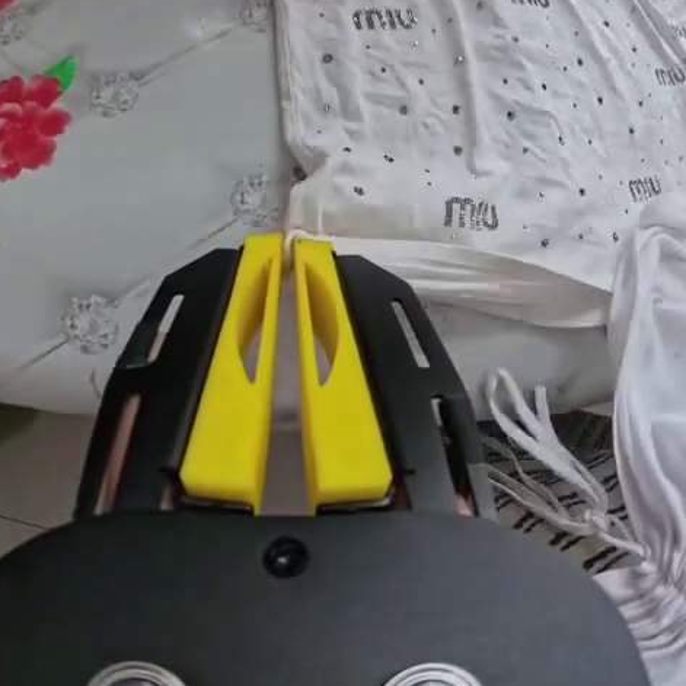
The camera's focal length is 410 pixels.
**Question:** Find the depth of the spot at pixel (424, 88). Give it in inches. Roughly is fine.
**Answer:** 10

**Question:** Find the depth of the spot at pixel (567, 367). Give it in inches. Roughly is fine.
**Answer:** 12

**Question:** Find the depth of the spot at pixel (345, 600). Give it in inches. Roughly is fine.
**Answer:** 2

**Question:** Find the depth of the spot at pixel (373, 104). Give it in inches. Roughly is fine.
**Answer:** 10

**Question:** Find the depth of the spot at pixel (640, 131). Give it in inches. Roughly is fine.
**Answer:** 12

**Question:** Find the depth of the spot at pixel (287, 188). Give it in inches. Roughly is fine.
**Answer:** 9

